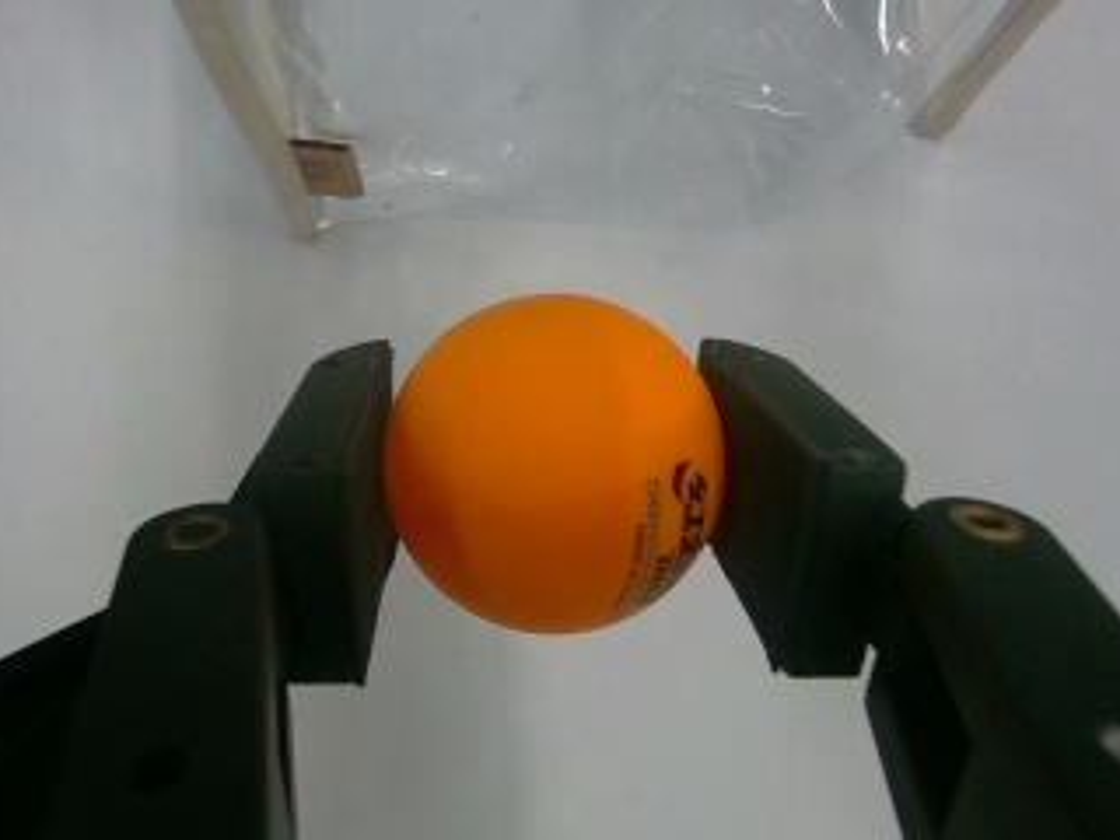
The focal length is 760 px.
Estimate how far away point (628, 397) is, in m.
0.09
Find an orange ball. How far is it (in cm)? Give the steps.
Pixel: (551, 435)
Opposite edges: (386, 463), (722, 463)
Apparent size = 722 - 386 = 336 px
Physical size ≈ 4.1 cm
Depth = focal length × physical size / apparent size = 760 × 4.1 / 336 = 9.3 cm
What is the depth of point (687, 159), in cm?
26.8
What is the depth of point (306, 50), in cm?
27.8
